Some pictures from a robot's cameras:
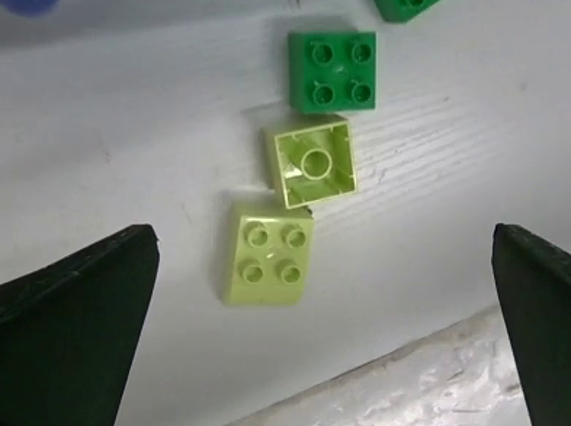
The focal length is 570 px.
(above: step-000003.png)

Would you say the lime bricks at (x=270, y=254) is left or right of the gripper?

left

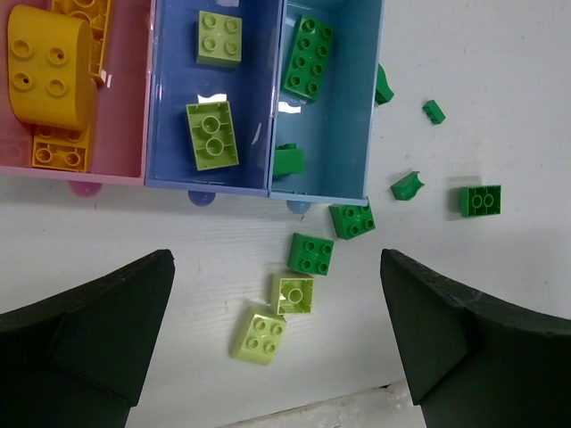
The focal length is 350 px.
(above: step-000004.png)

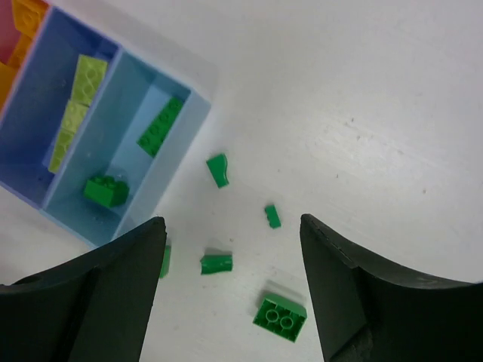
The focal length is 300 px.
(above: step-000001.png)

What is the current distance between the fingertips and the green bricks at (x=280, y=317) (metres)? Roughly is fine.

about 0.20 m

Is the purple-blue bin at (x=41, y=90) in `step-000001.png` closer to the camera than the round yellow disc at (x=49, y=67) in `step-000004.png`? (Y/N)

N

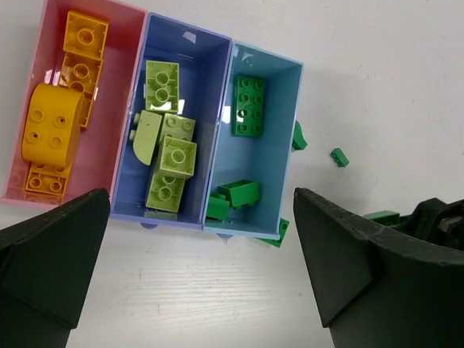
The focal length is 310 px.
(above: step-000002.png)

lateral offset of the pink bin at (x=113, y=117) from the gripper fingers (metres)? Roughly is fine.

left 0.09 m

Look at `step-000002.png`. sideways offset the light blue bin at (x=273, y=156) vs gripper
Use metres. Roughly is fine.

right 0.07 m

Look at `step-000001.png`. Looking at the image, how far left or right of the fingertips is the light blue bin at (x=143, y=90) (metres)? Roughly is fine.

left 0.10 m

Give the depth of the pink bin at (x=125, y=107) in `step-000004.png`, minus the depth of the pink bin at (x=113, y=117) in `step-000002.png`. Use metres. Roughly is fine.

-0.05 m

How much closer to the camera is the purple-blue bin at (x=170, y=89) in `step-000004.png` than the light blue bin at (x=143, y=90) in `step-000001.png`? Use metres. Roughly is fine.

0.05 m

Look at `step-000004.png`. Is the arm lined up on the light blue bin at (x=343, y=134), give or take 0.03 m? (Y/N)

N

